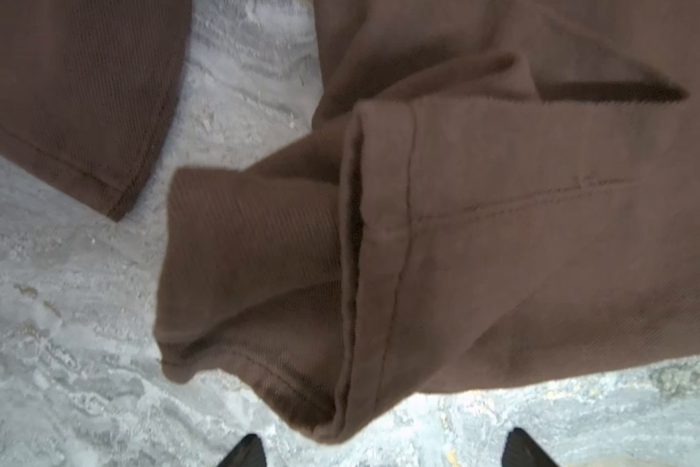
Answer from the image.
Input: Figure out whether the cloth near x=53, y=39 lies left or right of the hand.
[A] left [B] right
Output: A
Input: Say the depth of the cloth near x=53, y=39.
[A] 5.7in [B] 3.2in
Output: A
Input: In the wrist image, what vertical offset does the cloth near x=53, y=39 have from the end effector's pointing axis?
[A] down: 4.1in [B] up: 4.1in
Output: B
